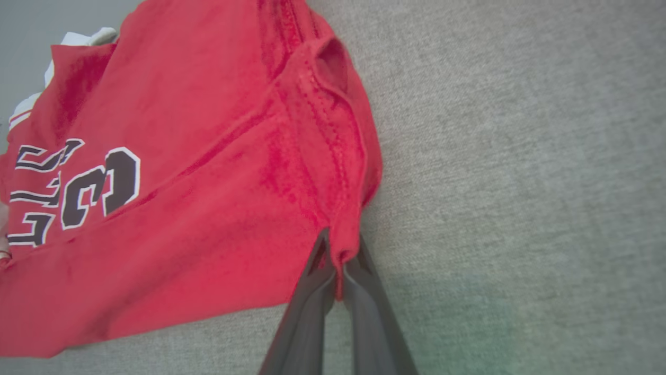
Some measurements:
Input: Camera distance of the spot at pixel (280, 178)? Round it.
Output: 11 cm.
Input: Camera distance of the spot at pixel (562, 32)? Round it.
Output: 9 cm.
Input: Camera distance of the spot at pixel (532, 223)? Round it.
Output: 8 cm.
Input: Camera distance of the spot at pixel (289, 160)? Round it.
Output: 11 cm.
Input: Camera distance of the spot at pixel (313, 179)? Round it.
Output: 10 cm.
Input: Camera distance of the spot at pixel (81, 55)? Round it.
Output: 21 cm.
